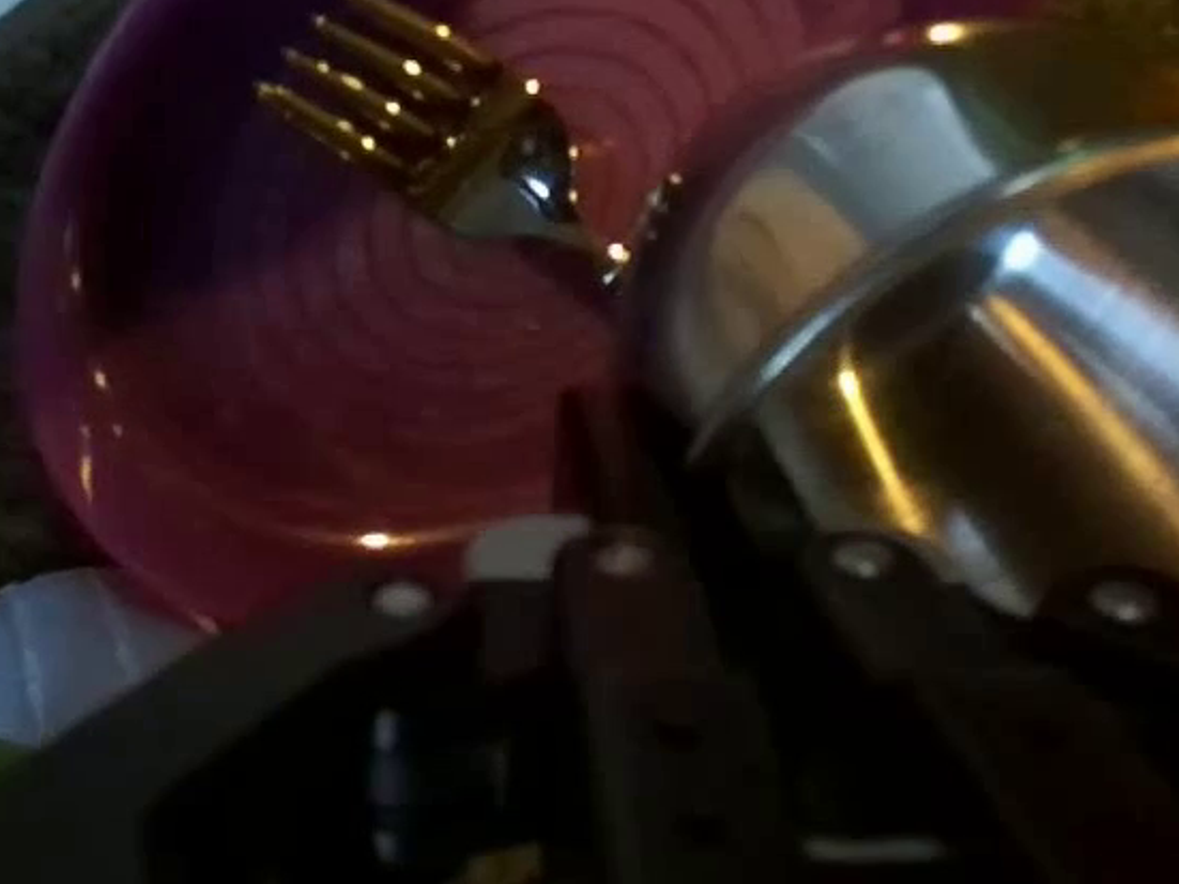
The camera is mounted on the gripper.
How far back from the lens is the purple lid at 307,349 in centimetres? approx. 27.9 cm
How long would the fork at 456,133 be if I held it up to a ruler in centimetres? approx. 5.6 cm
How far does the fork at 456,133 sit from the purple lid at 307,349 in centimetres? approx. 5.1 cm
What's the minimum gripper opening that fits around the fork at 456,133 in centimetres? approx. 2.7 cm
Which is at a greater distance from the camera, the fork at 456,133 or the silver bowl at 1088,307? the fork
